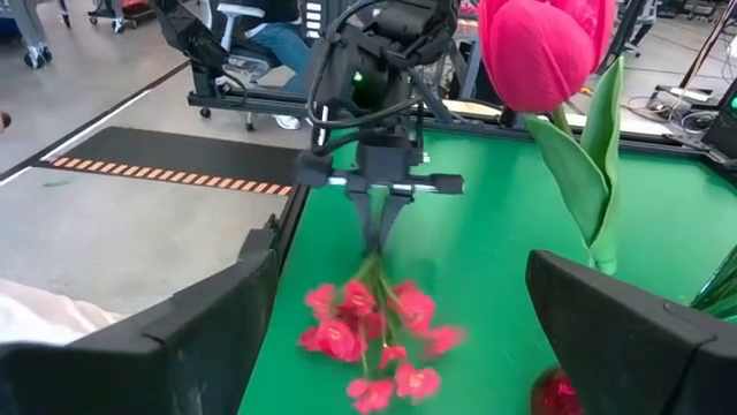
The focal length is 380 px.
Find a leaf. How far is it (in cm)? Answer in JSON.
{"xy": [579, 178], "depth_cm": 16.0}
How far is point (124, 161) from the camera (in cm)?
213.4
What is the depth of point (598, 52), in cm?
13.1
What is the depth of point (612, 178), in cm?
15.8
